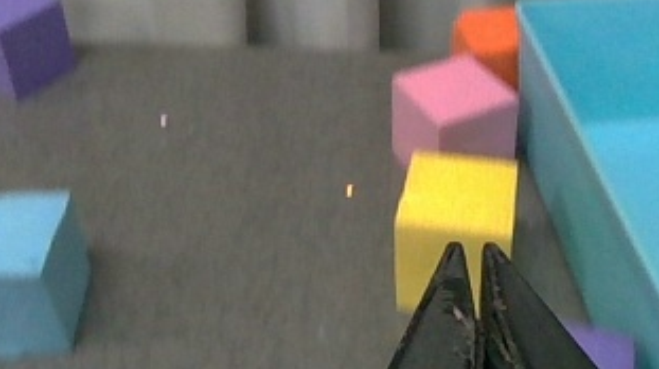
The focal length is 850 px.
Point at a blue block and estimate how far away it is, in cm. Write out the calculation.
Pixel: (5, 276)
Opposite edges: (6, 194), (6, 357)
Apparent size = 357 - 194 = 163 px
Real size ≈ 8.3 cm
Depth = focal length · real size / apparent size = 850 · 8.3 / 163 = 43.3 cm
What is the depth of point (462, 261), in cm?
9.4
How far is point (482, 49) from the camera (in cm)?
58.0
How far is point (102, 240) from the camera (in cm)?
50.4
